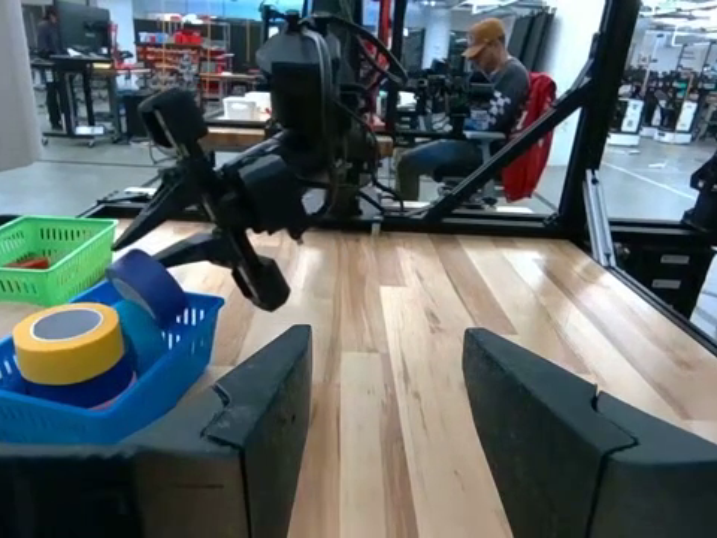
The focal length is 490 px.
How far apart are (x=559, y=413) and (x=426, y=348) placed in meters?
0.39

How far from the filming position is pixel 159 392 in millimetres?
324

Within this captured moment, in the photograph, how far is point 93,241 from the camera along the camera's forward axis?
1.703 feet

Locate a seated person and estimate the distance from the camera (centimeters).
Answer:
(495,75), 239.1 centimeters

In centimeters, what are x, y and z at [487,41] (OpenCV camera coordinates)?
(61.9, -109.3, 234.6)

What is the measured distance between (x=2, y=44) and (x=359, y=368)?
0.34 metres

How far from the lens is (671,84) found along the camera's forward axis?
4.07 m

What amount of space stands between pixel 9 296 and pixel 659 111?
4.89 meters

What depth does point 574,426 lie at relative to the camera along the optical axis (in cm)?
6.5

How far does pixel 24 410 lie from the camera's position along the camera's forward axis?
277 millimetres

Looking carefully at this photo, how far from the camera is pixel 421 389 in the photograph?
15.58 inches

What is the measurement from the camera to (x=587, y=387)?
0.250ft

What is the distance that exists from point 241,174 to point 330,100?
11.0 centimetres

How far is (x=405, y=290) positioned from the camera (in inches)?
22.72

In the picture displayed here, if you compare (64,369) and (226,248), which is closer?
(64,369)

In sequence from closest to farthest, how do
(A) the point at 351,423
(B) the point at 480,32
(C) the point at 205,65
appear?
(A) the point at 351,423, (B) the point at 480,32, (C) the point at 205,65

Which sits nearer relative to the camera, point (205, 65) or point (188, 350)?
point (188, 350)

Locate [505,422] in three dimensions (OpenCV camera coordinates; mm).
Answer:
(25, 27, 84)
